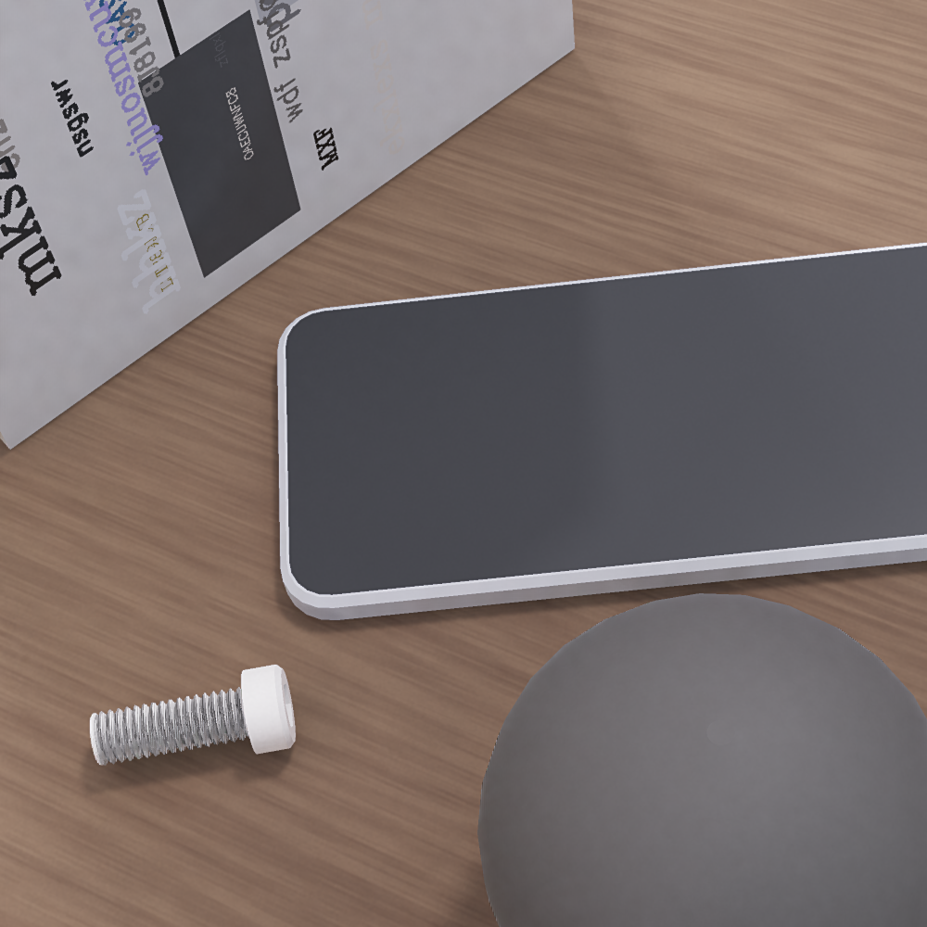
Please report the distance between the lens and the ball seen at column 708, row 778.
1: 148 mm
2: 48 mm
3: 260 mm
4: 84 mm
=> 3
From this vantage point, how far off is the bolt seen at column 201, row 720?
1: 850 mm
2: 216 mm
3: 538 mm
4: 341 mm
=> 4
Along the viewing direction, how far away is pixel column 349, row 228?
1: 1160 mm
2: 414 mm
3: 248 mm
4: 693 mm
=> 2
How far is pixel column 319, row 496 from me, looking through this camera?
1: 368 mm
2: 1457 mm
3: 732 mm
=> 1
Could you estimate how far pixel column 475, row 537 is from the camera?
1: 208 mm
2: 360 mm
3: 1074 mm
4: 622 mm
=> 2
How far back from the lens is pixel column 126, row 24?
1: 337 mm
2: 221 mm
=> 1
